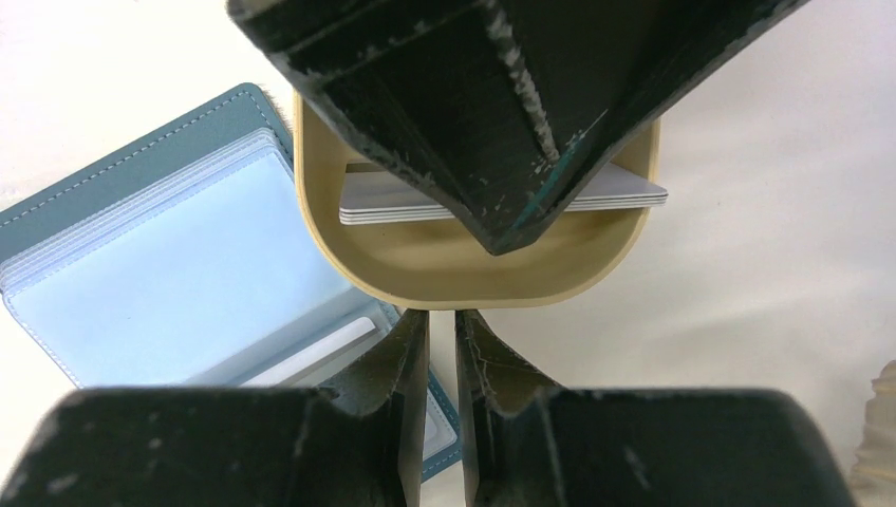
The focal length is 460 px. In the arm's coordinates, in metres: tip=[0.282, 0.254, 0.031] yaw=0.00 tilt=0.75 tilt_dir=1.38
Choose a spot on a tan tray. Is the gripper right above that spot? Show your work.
Tan tray: pixel (418, 263)
Where the gripper would land: (430, 290)
Gap right in the picture ≈ -0.007 m
Gap up in the picture ≈ 0.014 m
Picture right, in the arm's axes = (cos(yaw), sin(yaw)) = (cos(0.00), sin(0.00)) = (1.000, 0.000)
Picture up, in the arm's axes = (-sin(yaw), cos(yaw)) = (0.000, 1.000)
Move = gap right × picture right + gap up × picture up = -0.007 × (1.000, 0.000) + 0.014 × (0.000, 1.000) = (-0.007, 0.014) m
New position = tip + move = (0.282, 0.254) + (-0.007, 0.014) = (0.275, 0.268) m
Distance to move = √((-0.007)² + 0.014²) = 0.016 m
Lined up (within 0.02 m)? 0.016 < 0.02, so yes
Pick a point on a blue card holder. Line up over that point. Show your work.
Blue card holder: pixel (172, 285)
Where the gripper would land: (430, 290)
Gap right in the picture ≈ -0.087 m
Gap up in the picture ≈ 0.006 m
Picture right, in the arm's axes = (cos(yaw), sin(yaw)) = (cos(0.00), sin(0.00)) = (1.000, 0.000)
Picture up, in the arm's axes = (-sin(yaw), cos(yaw)) = (0.000, 1.000)
Move = gap right × picture right + gap up × picture up = -0.087 × (1.000, 0.000) + 0.006 × (0.000, 1.000) = (-0.087, 0.006) m
New position = tip + move = (0.282, 0.254) + (-0.087, 0.006) = (0.195, 0.260) m
Distance to move = √((-0.087)² + 0.006²) = 0.087 m
Lined up before the move (within 0.02 m)? 0.087 ≥ 0.02, so no
